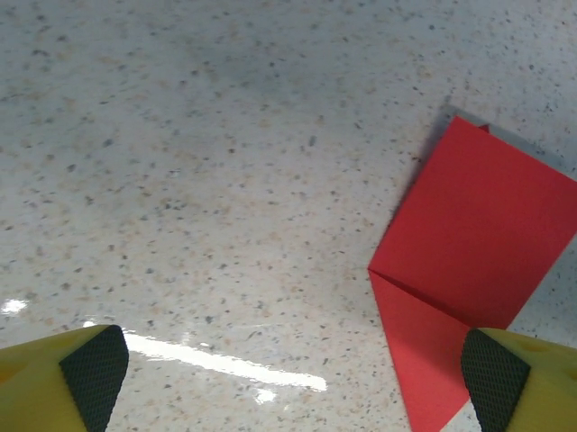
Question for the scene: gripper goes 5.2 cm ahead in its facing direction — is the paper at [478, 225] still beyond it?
yes
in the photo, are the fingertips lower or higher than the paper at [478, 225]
lower
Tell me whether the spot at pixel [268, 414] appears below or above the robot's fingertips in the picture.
below
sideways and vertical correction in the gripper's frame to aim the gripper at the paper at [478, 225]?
right by 10.5 cm, then down by 2.3 cm
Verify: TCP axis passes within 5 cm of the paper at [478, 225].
no
